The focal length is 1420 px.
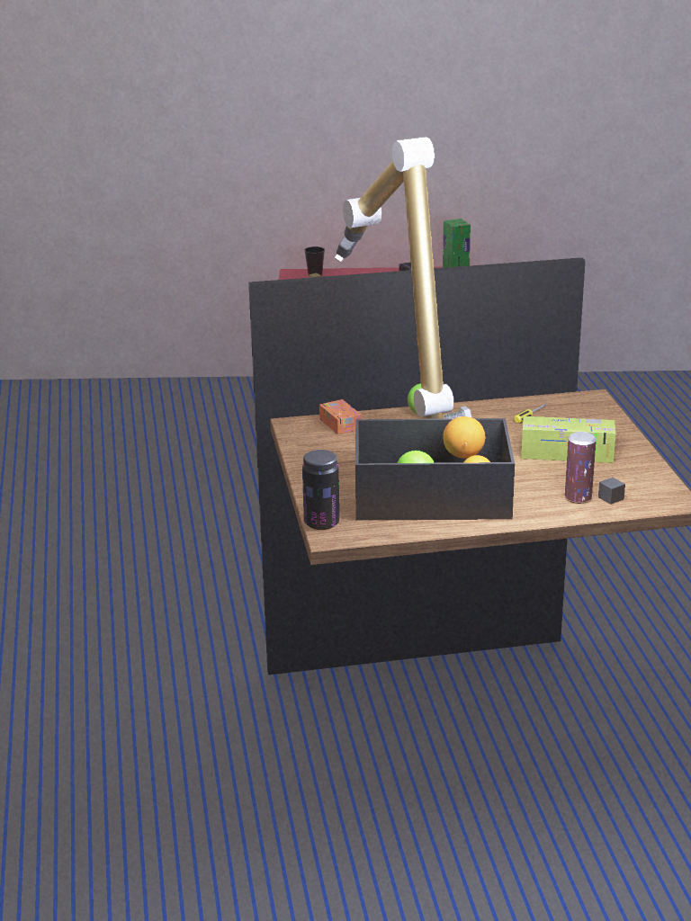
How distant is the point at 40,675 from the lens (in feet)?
12.202

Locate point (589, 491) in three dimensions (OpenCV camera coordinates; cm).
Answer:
(47.5, 6.0, 275.7)

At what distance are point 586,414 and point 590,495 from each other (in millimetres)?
406

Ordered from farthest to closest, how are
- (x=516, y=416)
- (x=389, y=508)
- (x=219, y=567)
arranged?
(x=219, y=567) → (x=516, y=416) → (x=389, y=508)

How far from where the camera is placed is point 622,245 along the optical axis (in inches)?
205.35

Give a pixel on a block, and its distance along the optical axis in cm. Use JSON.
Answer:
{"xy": [611, 490], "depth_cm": 274.6}

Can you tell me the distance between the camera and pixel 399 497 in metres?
2.695

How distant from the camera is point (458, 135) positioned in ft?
16.504

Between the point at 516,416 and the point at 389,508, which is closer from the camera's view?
the point at 389,508

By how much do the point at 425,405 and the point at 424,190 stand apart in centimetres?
42.8

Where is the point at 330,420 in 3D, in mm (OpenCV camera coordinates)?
(-32, -87, 3072)

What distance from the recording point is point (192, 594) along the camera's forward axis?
4.066 m

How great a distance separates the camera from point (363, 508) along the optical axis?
8.881ft

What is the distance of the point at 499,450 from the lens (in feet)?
9.395

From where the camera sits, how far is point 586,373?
5427 mm

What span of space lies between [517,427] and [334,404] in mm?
403

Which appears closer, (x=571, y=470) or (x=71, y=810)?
(x=571, y=470)

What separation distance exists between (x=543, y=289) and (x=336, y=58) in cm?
191.2
